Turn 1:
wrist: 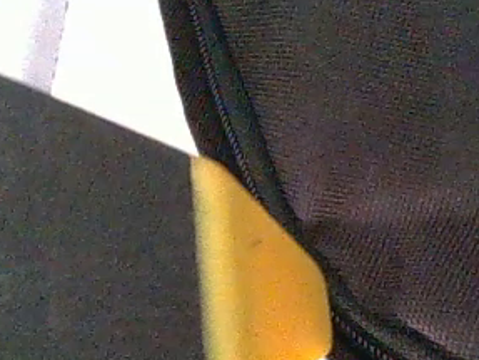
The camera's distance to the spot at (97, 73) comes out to 472 mm.
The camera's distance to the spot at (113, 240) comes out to 83 mm.
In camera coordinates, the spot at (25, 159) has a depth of 81 mm.
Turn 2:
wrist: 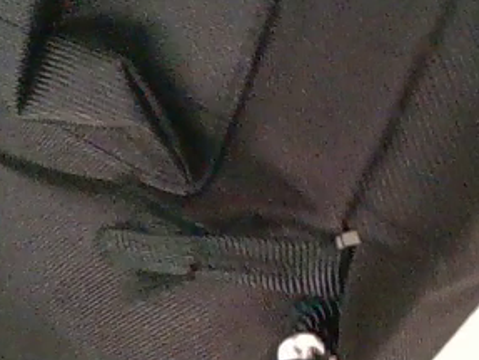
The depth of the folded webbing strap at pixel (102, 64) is 189 mm.
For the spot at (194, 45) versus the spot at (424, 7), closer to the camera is the spot at (424, 7).
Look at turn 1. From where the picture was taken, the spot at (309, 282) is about 110 mm away.
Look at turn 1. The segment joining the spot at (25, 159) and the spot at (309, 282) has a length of 51 mm.
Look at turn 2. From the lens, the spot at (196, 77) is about 183 mm away.
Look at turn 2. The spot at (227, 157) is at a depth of 181 mm.
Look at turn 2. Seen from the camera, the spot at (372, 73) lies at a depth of 159 mm.
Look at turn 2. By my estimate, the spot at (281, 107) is 172 mm from the camera.
